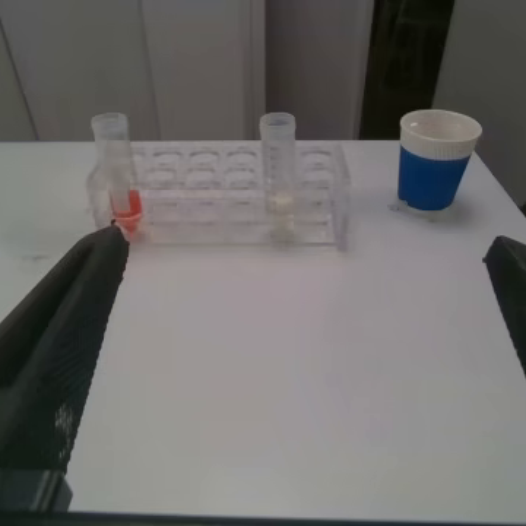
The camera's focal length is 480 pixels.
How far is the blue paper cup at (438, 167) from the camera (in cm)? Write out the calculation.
Real size ≈ 10.3 cm
Edge pixels: (437, 210), (441, 110)
Size in the image = √((441 − 437)² + (210 − 110)²) = 100 px
Depth = focal length × real size ÷ size in the image = 480 × 10.3 ÷ 100 = 49.4 cm
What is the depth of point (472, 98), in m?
1.532
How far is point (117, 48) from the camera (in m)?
1.304
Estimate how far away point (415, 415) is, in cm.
31.7
